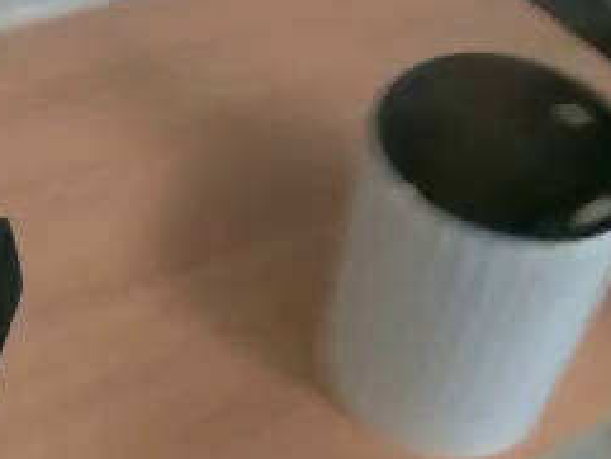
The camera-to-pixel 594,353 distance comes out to 22 inches.
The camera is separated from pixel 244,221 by 24 inches.
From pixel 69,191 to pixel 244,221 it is 5 inches.
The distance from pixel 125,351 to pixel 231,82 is 11 inches.
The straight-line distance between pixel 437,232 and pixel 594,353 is 10 inches.
